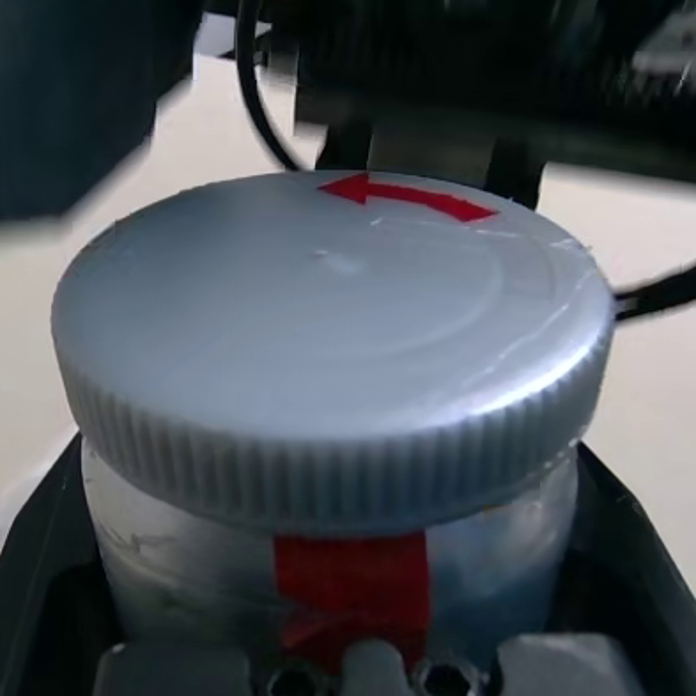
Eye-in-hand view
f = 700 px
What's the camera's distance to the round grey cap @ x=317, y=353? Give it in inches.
2.7
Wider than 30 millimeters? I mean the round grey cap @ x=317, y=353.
Yes
